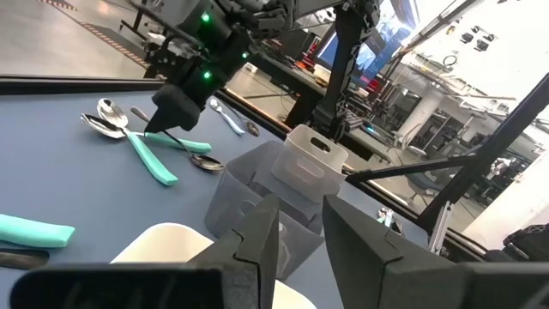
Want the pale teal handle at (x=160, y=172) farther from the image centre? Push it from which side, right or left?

right

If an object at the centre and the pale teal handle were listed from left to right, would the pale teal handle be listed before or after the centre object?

before

